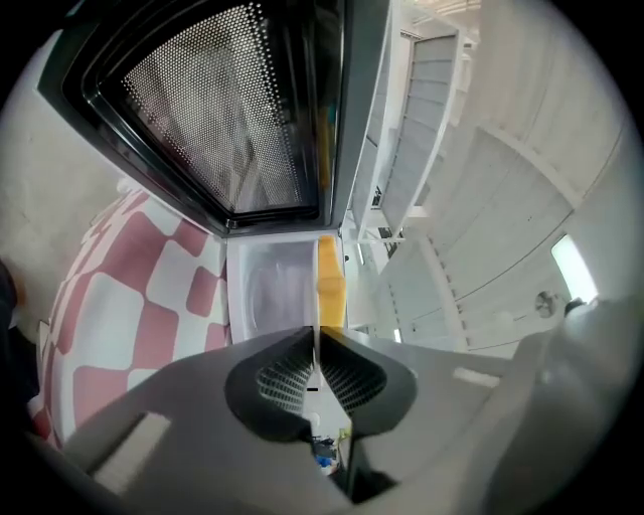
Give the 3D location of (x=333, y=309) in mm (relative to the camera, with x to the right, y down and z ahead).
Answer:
(10, 43, 113)

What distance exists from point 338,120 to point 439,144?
1.32 m

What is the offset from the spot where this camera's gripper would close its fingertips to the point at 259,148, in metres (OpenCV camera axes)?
(-0.065, -0.152, 0.009)

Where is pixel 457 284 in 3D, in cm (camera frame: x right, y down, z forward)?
(198.6, 44.1, 173.1)

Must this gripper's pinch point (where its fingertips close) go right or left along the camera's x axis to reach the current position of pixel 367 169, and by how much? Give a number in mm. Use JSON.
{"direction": "right", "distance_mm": 404}

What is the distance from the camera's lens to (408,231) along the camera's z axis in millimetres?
2535

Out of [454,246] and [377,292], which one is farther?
[377,292]

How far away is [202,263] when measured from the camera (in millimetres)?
235

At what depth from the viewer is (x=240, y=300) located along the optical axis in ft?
0.91

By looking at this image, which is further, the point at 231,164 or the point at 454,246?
the point at 454,246

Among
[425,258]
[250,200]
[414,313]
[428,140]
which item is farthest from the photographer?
[414,313]

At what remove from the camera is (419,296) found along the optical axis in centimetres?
267.8

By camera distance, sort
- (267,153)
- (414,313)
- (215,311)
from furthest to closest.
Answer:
(414,313)
(215,311)
(267,153)

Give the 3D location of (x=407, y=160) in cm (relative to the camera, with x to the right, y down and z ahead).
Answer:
(83.6, -90.0, 120.6)

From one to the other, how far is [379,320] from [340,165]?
5180 millimetres

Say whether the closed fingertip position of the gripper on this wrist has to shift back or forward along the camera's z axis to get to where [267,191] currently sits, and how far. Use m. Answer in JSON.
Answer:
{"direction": "forward", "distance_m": 0.076}

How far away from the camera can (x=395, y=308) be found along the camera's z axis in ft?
12.00

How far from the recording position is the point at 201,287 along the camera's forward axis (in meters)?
0.23

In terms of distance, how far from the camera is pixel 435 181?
5.615 feet

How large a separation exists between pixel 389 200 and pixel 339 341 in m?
1.96

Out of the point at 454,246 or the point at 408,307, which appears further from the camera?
the point at 408,307

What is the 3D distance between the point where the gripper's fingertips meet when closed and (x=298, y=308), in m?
0.45

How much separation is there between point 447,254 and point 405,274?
4.420 ft

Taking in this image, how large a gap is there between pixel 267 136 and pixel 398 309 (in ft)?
13.92

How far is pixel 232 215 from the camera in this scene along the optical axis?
232mm

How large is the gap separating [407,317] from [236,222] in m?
3.89

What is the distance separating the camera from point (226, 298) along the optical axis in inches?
11.68
